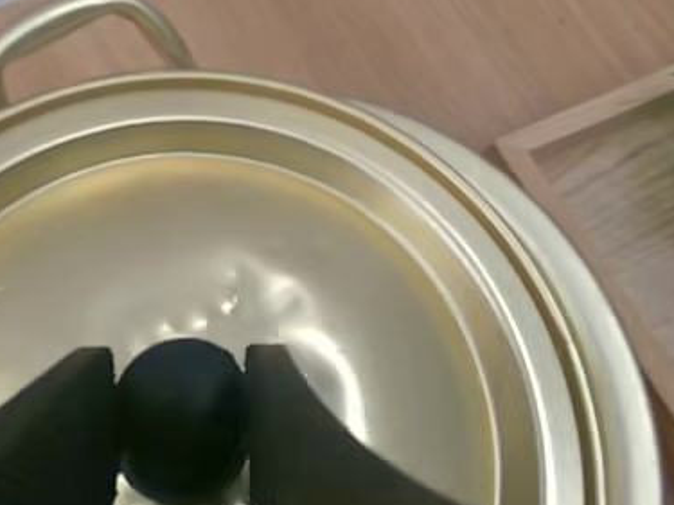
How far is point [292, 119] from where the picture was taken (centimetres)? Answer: 16.7 centimetres.
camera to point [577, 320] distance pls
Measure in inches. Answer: 6.2 inches.
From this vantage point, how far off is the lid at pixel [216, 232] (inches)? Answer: 6.3 inches.
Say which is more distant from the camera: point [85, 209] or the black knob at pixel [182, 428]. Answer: Point [85, 209].
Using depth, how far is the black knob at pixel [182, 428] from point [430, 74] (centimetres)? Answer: 18.9 centimetres.
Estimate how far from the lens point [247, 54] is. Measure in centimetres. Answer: 26.6 centimetres.
